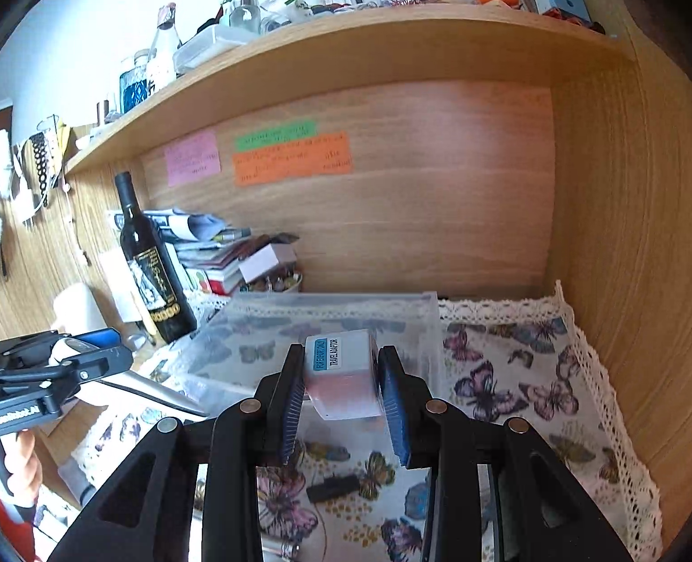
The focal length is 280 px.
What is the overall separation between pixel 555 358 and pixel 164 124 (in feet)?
1.96

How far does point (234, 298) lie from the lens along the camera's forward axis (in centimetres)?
41.0

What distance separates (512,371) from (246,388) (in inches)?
12.04

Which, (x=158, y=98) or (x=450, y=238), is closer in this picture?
(x=158, y=98)

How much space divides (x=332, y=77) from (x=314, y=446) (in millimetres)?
395

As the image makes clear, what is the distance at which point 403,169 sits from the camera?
0.37 meters

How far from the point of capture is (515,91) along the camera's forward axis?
26.7cm

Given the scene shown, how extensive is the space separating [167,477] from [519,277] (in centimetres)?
48.5

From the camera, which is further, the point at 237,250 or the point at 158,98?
the point at 237,250

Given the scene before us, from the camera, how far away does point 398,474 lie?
188 mm

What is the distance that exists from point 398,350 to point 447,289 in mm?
168

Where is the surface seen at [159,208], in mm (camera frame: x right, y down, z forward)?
(-415, -165, 504)

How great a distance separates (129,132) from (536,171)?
565 millimetres

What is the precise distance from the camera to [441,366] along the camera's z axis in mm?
293

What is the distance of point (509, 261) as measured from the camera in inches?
15.34

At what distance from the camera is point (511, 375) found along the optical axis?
0.25 m

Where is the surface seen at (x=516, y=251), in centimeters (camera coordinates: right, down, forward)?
(27.0, -4.8, 37.8)

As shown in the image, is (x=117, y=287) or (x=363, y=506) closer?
(x=363, y=506)

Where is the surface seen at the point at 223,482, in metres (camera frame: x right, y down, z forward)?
(-0.028, 0.046, 0.046)

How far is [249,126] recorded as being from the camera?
0.39 m

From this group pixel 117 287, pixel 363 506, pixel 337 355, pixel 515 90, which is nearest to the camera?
pixel 337 355

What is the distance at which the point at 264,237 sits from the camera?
438 millimetres

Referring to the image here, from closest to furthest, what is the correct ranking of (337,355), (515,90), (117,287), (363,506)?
(337,355), (363,506), (515,90), (117,287)
